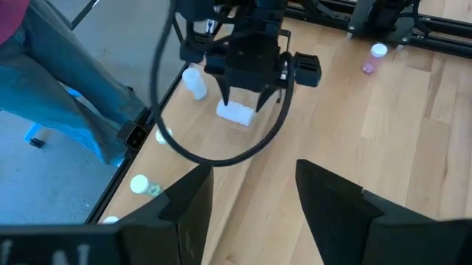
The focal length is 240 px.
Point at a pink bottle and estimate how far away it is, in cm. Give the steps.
Pixel: (379, 48)
Endpoints: (367, 73), (382, 43)
Span in the image = sqrt((382 - 367)^2 + (73 - 43)^2) = 34 px
Physical span ≈ 6.3 cm
Distance = focal length * physical span / span in the image = 240 * 6.3 / 34 = 44.5 cm
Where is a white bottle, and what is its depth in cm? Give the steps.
Pixel: (194, 82)
Endpoints: (187, 87), (203, 80)
Span in the image = sqrt((203 - 187)^2 + (87 - 80)^2) = 17 px
Physical span ≈ 3.2 cm
Distance = focal length * physical span / span in the image = 240 * 3.2 / 17 = 45.2 cm
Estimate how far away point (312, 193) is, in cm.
9.2
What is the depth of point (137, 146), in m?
0.47
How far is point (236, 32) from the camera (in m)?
0.28
